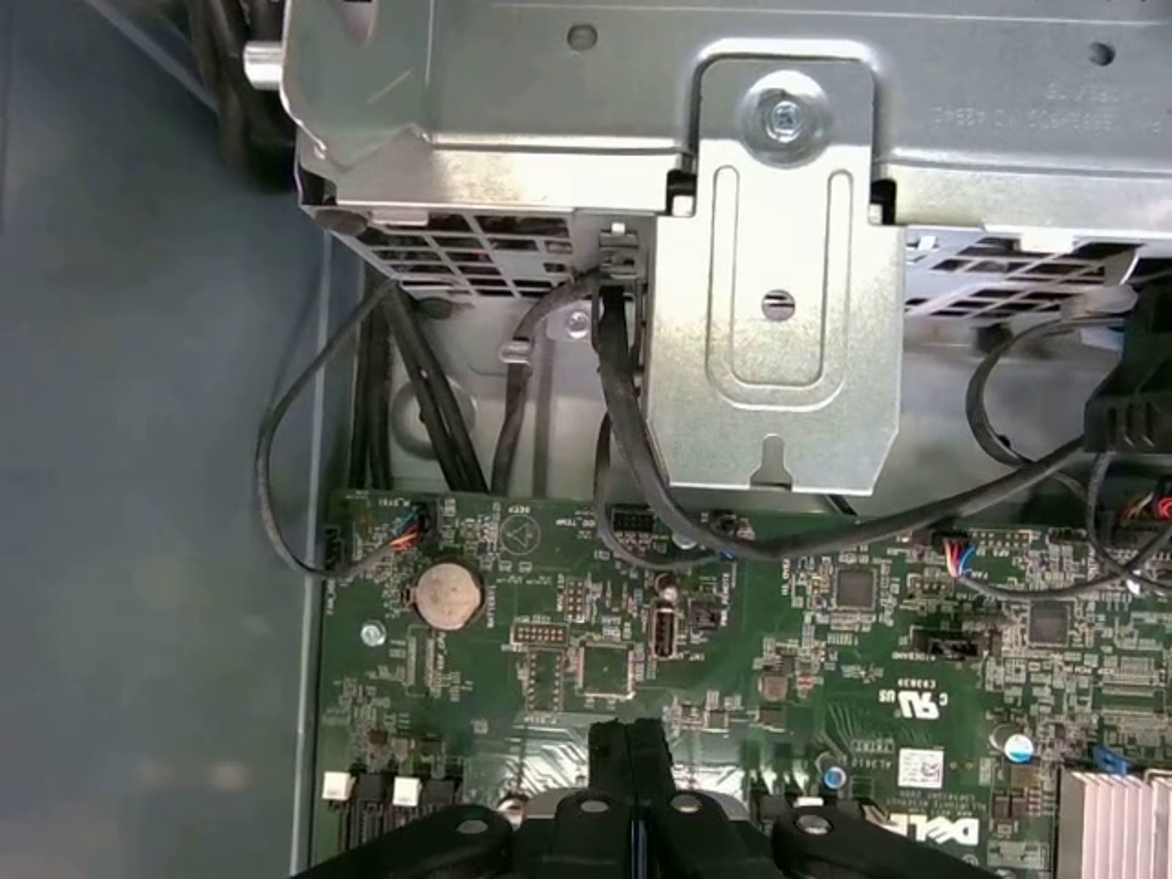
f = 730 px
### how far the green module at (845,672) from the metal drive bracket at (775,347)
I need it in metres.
0.125 m.

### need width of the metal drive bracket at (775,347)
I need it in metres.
0.047 m.

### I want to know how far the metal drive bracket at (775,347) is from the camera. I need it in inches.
5.5 in.

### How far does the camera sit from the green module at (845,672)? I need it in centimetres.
21.8 cm.

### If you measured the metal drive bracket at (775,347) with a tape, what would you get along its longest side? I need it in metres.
0.082 m.

